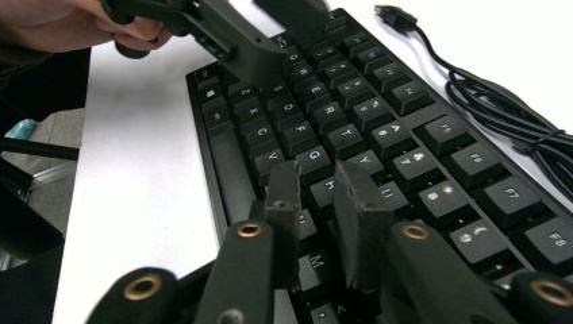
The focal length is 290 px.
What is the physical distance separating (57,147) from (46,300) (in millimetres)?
1134

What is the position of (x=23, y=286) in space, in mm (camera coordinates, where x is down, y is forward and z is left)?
(105, 246, 221)

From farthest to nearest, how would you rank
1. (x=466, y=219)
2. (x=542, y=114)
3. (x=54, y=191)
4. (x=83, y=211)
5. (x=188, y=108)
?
1. (x=54, y=191)
2. (x=188, y=108)
3. (x=83, y=211)
4. (x=542, y=114)
5. (x=466, y=219)

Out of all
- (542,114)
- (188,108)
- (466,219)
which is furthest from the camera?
(188,108)

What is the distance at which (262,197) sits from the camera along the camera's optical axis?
140 mm

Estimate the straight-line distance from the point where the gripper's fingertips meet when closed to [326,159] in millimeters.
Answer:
30

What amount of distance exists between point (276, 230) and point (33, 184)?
1.516 meters

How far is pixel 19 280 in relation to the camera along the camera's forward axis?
255 mm

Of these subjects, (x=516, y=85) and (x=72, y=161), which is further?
(x=72, y=161)

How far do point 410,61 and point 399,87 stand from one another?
0.191 ft

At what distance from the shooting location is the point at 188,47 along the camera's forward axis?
10.35 inches

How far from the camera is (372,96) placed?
161mm

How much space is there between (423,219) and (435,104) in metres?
0.063

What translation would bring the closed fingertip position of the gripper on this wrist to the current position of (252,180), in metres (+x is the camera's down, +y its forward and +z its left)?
(0.002, 0.034, 0.026)

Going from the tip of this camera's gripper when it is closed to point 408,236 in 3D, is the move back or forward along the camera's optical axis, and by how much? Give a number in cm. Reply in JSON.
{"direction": "back", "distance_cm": 4.9}

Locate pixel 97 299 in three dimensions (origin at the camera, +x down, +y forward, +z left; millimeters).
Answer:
(67, 143, 93)

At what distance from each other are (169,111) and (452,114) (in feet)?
0.600

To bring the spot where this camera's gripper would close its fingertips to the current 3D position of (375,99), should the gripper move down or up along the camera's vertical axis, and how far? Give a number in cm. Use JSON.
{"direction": "up", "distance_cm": 3.9}

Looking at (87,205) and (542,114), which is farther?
(87,205)

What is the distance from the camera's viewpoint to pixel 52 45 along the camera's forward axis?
7.69 inches

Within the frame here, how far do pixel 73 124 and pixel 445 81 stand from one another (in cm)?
162.0

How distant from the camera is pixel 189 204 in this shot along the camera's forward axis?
0.164m

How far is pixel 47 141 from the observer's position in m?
1.337

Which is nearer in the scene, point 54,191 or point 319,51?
point 319,51

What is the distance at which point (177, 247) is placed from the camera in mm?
150

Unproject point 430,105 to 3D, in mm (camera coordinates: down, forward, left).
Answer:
(-28, 146, -72)

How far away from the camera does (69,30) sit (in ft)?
0.622
